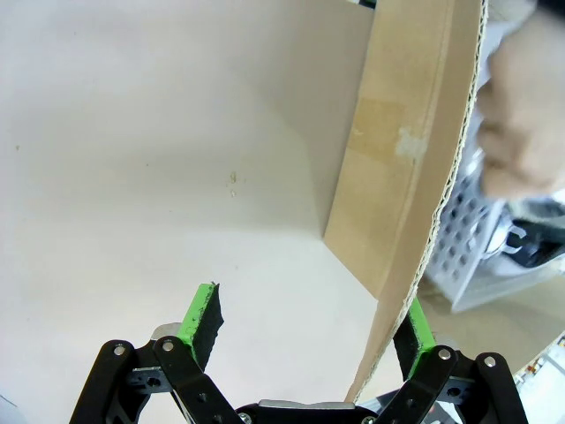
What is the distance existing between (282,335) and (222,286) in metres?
0.111

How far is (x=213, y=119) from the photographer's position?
0.809 feet

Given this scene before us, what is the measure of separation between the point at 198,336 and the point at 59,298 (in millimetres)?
245

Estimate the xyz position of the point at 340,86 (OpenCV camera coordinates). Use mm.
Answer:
(51, -117, 269)

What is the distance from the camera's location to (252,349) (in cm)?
36.7

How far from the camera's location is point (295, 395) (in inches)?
17.34

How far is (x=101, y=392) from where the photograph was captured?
71 millimetres

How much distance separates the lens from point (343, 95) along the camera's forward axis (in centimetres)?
27.4

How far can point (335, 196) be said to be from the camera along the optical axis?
0.984 feet

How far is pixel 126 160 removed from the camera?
0.235 meters

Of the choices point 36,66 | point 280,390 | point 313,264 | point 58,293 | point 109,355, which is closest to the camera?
point 109,355

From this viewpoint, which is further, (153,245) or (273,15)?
(153,245)

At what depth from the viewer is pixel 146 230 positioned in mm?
264

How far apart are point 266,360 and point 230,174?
0.250 meters

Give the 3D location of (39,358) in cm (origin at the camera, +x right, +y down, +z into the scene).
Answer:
(-28.6, 16.6, 27.1)

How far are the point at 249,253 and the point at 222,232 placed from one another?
3.6 centimetres

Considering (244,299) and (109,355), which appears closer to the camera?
(109,355)

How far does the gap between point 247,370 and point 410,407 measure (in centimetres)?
35.3

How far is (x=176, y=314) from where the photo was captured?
30.9 cm

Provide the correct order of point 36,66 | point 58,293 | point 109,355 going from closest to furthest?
point 109,355
point 36,66
point 58,293

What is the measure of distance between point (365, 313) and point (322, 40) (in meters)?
0.334

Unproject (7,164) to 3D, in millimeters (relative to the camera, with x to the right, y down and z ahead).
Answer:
(-231, -44, 194)

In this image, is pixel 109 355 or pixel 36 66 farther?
pixel 36 66
